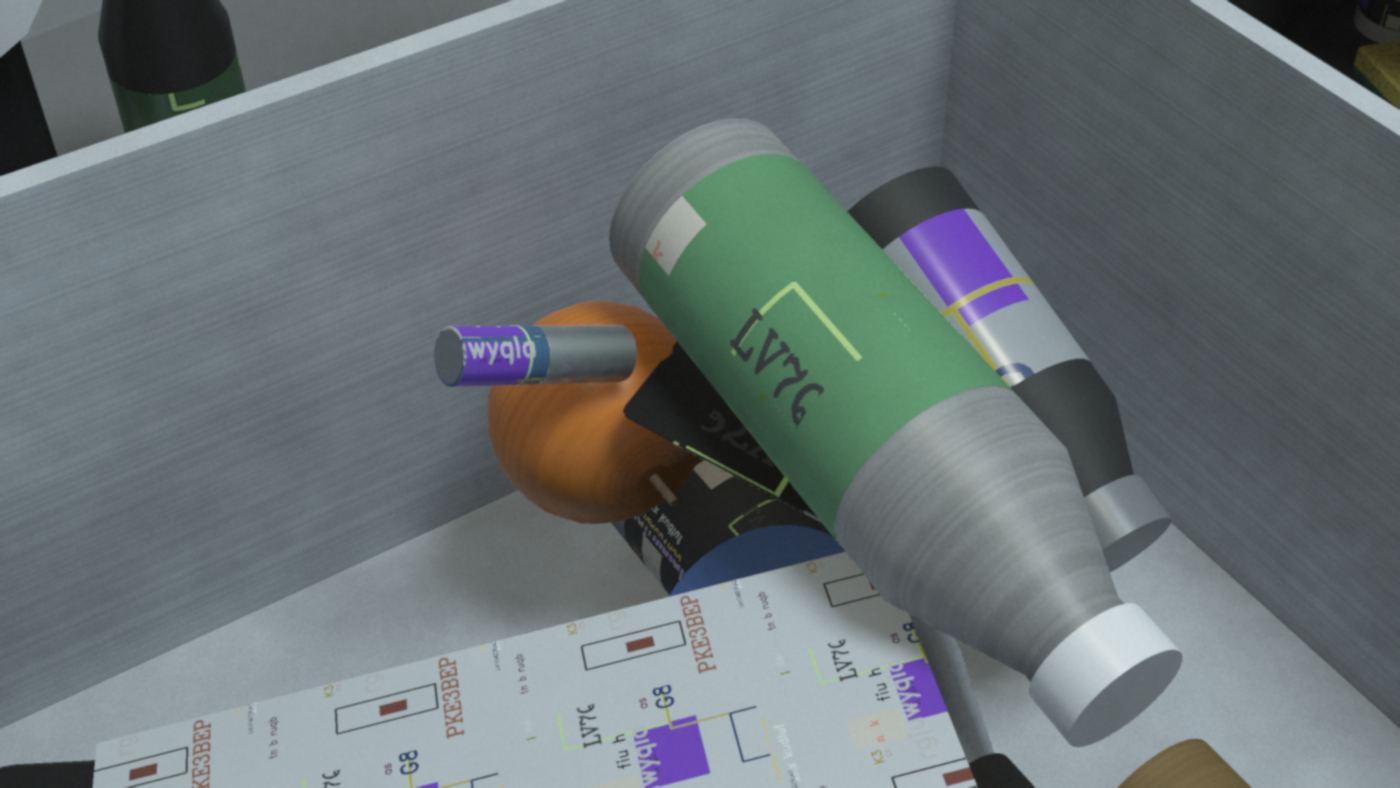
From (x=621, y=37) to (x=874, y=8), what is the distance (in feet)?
0.29

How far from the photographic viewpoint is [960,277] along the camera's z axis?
0.46 metres

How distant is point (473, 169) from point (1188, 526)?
0.24 m

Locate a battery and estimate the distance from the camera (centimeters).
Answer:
[534, 354], 43.1 centimeters

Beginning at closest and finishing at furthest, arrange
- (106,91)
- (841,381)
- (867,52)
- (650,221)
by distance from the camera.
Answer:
(841,381)
(650,221)
(867,52)
(106,91)

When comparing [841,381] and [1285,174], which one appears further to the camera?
[1285,174]

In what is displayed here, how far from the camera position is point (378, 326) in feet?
1.62

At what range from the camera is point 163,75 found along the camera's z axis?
598mm

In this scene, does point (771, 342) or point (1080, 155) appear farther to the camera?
point (1080, 155)

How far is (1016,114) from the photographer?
540mm

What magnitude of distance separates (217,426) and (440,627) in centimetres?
9.2

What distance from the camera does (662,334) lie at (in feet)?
1.56

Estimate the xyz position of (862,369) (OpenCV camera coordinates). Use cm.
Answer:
(3.6, -0.5, 40.0)

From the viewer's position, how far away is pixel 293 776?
405 mm

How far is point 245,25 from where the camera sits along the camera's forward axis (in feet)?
2.50

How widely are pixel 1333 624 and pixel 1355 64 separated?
1.07 metres

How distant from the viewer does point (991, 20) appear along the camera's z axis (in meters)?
0.53

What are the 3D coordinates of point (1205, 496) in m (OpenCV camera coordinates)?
(0.149, 0.030, 0.534)
